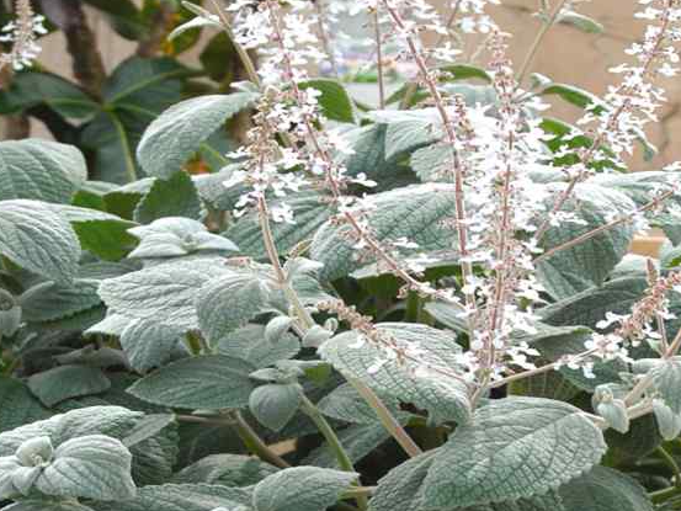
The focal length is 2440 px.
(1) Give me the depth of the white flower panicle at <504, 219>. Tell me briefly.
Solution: The white flower panicle at <504, 219> sits about 93.2 centimeters away.
